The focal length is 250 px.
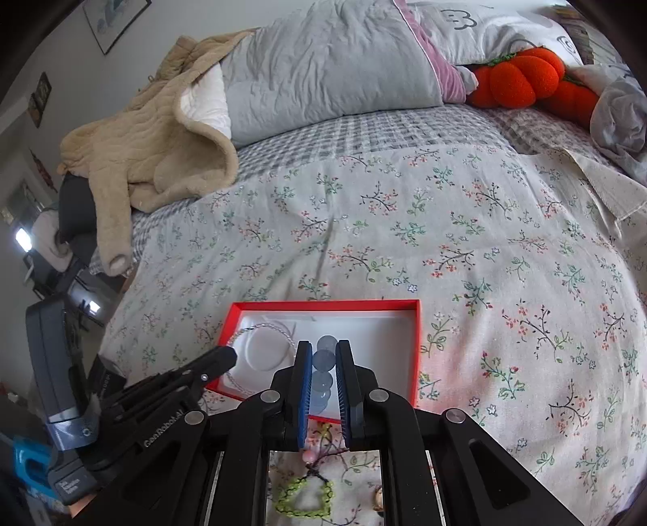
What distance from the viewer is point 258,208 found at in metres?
0.41

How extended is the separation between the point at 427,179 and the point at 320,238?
178 millimetres

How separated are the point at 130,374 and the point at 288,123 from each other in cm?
67.0

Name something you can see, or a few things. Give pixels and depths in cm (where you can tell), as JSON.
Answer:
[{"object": "beige jacket", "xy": [154, 138], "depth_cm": 63.2}, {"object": "green beaded bracelet", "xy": [305, 496]}]

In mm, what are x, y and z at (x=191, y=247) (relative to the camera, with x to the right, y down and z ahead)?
(-288, -81, 479)

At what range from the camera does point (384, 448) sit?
6.2 centimetres

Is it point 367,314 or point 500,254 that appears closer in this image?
point 367,314

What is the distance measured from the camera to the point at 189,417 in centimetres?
6.3

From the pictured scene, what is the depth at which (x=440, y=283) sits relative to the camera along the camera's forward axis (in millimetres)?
232

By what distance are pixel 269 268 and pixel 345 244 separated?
0.11 m

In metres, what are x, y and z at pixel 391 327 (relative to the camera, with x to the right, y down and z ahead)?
(0.050, 0.032, 0.182)

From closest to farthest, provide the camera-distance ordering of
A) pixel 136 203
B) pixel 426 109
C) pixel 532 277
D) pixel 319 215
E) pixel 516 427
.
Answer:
pixel 516 427, pixel 532 277, pixel 319 215, pixel 426 109, pixel 136 203

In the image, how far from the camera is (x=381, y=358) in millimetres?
174

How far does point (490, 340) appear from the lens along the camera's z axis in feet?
0.60

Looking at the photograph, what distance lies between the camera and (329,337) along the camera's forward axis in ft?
0.45

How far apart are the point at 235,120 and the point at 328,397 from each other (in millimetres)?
718

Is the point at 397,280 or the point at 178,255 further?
the point at 178,255

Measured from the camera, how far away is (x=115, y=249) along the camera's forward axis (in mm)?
598
